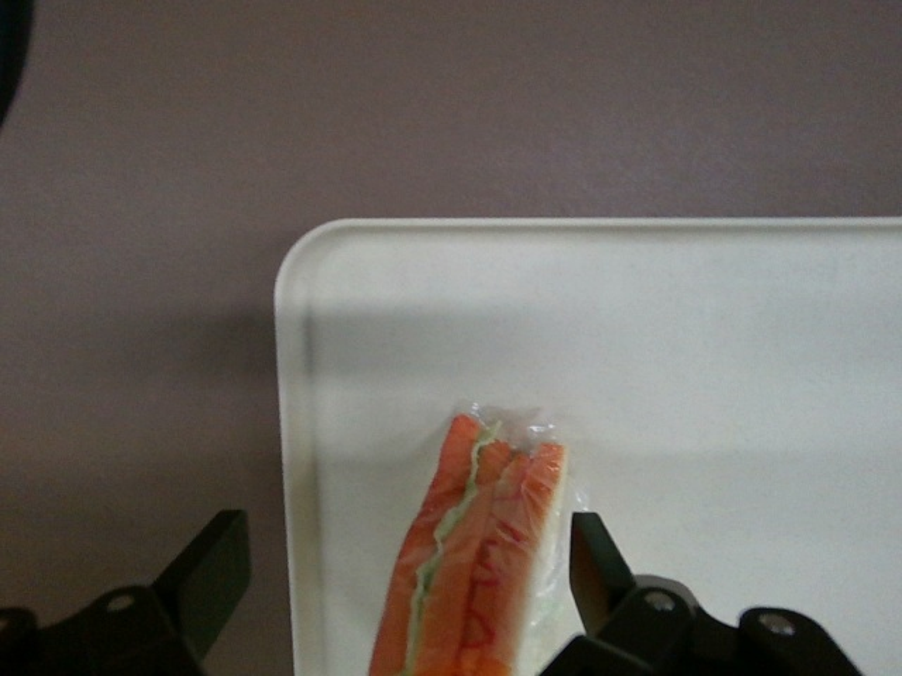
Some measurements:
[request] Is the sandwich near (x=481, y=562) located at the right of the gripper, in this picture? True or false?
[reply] True.
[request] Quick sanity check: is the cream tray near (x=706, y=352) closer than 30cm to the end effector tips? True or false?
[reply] True.
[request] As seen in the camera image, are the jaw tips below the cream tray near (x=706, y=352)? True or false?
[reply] True.
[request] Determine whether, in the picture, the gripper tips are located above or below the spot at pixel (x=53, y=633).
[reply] Above.
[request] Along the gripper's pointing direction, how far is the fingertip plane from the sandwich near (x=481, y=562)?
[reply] Approximately 0.7cm.
